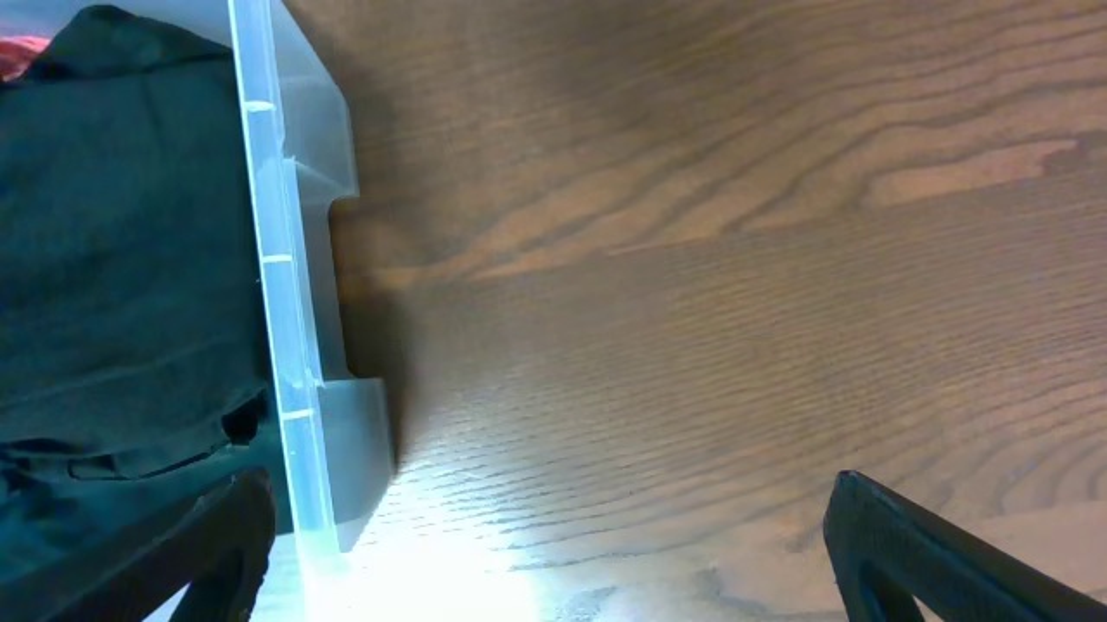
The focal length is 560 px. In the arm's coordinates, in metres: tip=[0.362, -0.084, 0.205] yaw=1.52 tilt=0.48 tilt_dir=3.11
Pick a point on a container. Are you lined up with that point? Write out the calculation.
Container: pixel (270, 78)
Spot straight below the gripper: (553, 393)
Offset right in the image: about -0.097 m
Offset up in the image: about 0.119 m
Image right, in the arm's axes = (cos(yaw), sin(yaw)) = (cos(1.52), sin(1.52)) = (0.051, 0.999)
Image up, in the arm's axes = (-sin(yaw), cos(yaw)) = (-0.999, 0.051)
Move = offset right * image right + offset up * image up = -0.097 * (0.051, 0.999) + 0.119 * (-0.999, 0.051) = (-0.124, -0.091) m
Goal = tip + move = (0.362, -0.084) + (-0.124, -0.091) = (0.238, -0.175) m
Length of the move = sqrt((-0.124)^2 + (-0.091)^2) = 0.154 m
Lined up (within 0.02 m)? 0.154 >= 0.02, so no
